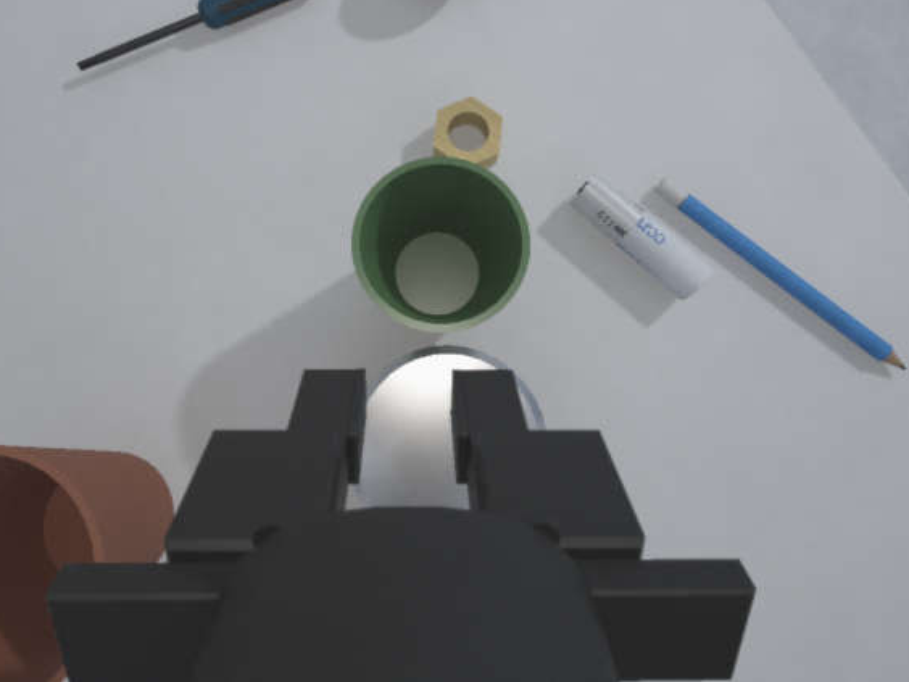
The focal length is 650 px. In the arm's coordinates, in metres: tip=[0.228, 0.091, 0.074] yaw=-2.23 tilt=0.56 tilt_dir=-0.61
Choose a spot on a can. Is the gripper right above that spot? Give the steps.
Can: at (421, 429)
Spot straight below the gripper: (416, 381)
Gap right in the picture ~ 0.003 m
Gap up in the picture ~ -0.020 m
Picture right, in the arm's axes = (cos(yaw), sin(yaw)) = (cos(-2.23), sin(-2.23)) = (-0.612, -0.790)
Picture up, in the arm's axes = (-sin(yaw), cos(yaw)) = (0.790, -0.612)
Move = gap right * picture right + gap up * picture up = 0.003 * (-0.612, -0.790) + (-0.020) * (0.790, -0.612) = (-0.018, 0.010) m
Target = tip + move = (0.228, 0.091) + (-0.018, 0.010) = (0.210, 0.101) m
Distance to move = sqrt((-0.018)**2 + 0.010**2) = 0.021 m
Lined up (within 0.02 m)? 0.021 >= 0.02, so no
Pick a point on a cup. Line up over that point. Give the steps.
Cup: at (440, 244)
Spot straight below the gripper: (416, 381)
Gap right in the picture ~ 0.010 m
Gap up in the picture ~ 0.065 m
Picture right, in the arm's axes = (cos(yaw), sin(yaw)) = (cos(-2.23), sin(-2.23)) = (-0.612, -0.790)
Picture up, in the arm's axes = (-sin(yaw), cos(yaw)) = (0.790, -0.612)
Move = gap right * picture right + gap up * picture up = 0.010 * (-0.612, -0.790) + 0.065 * (0.790, -0.612) = (0.045, -0.048) m
Target = tip + move = (0.228, 0.091) + (0.045, -0.048) = (0.273, 0.043) m
Distance to move = sqrt(0.045**2 + (-0.048)**2) = 0.066 m
Lined up before the move (within 0.02 m)? 0.066 >= 0.02, so no
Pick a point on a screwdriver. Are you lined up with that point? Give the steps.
Screwdriver: at (231, 5)
Spot straight below the gripper: (416, 381)
Gap right in the picture ~ -0.095 m
Gap up in the picture ~ 0.185 m
Picture right, in the arm's axes = (cos(yaw), sin(yaw)) = (cos(-2.23), sin(-2.23)) = (-0.612, -0.790)
Picture up, in the arm's axes = (-sin(yaw), cos(yaw)) = (0.790, -0.612)
Move = gap right * picture right + gap up * picture up = -0.095 * (-0.612, -0.790) + 0.185 * (0.790, -0.612) = (0.204, -0.038) m
Target = tip + move = (0.228, 0.091) + (0.204, -0.038) = (0.432, 0.053) m
Distance to move = sqrt(0.204**2 + (-0.038)**2) = 0.208 m
Lined up (within 0.02 m)? 0.208 >= 0.02, so no
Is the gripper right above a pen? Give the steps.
Pen: at (777, 273)
Spot straight below the gripper: (416, 381)
Gap right in the picture ~ 0.173 m
Gap up in the picture ~ 0.052 m
Picture right, in the arm's axes = (cos(yaw), sin(yaw)) = (cos(-2.23), sin(-2.23)) = (-0.612, -0.790)
Picture up, in the arm's axes = (-sin(yaw), cos(yaw)) = (0.790, -0.612)
Move = gap right * picture right + gap up * picture up = 0.173 * (-0.612, -0.790) + 0.052 * (0.790, -0.612) = (-0.065, -0.168) m
Target = tip + move = (0.228, 0.091) + (-0.065, -0.168) = (0.163, -0.077) m
Distance to move = sqrt((-0.065)**2 + (-0.168)**2) = 0.180 m
Lined up (within 0.02 m)? 0.180 >= 0.02, so no
